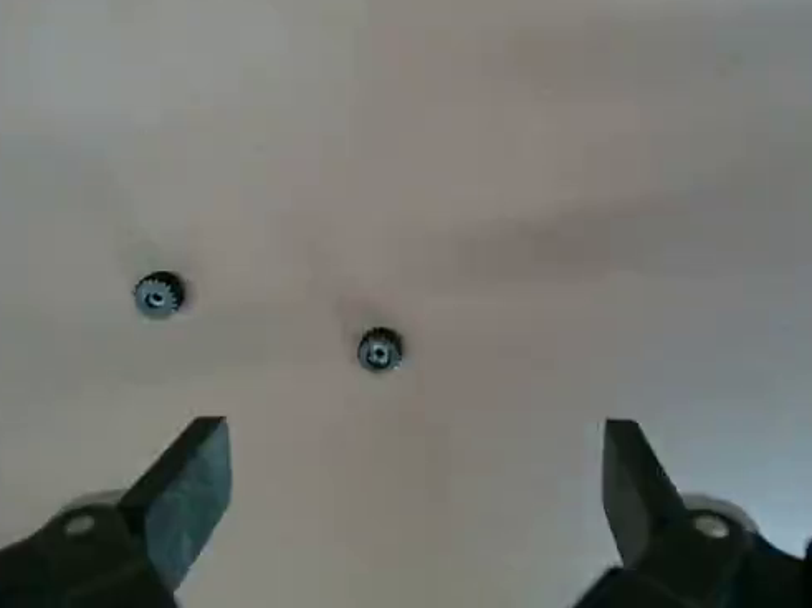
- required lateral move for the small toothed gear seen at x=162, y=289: left
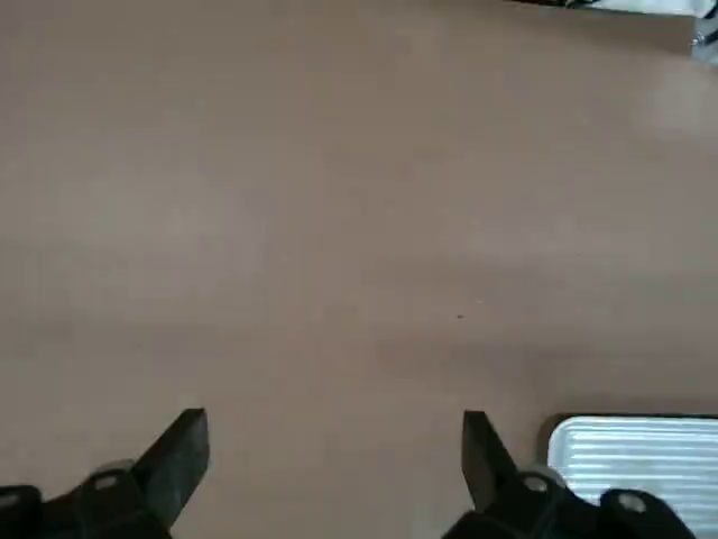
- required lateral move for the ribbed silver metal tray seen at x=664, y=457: right
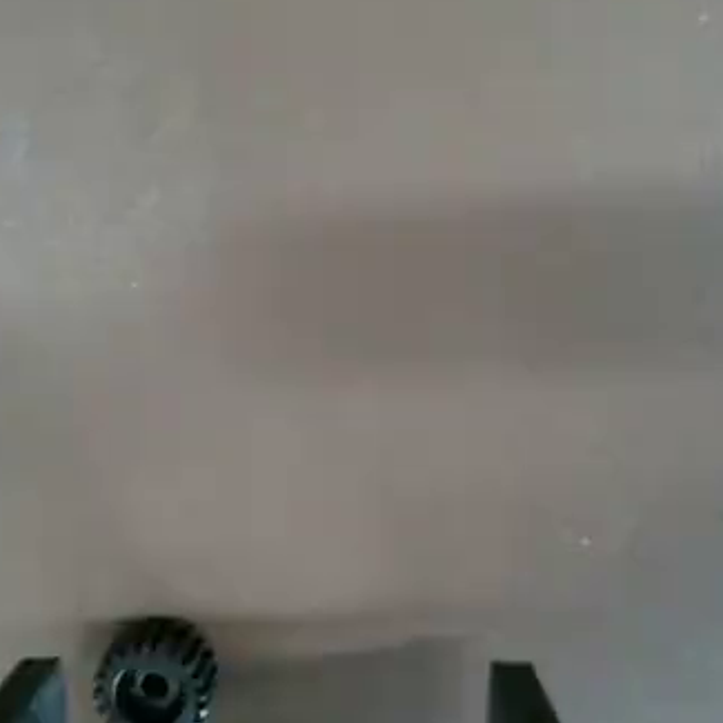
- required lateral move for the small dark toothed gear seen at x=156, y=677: left
